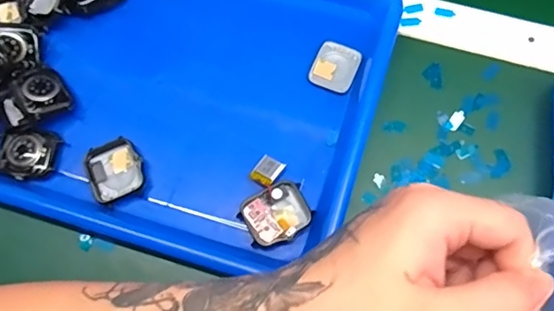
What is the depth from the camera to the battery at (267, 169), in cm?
37.0
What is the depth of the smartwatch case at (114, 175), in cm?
37.7
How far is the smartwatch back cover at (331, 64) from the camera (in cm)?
40.8
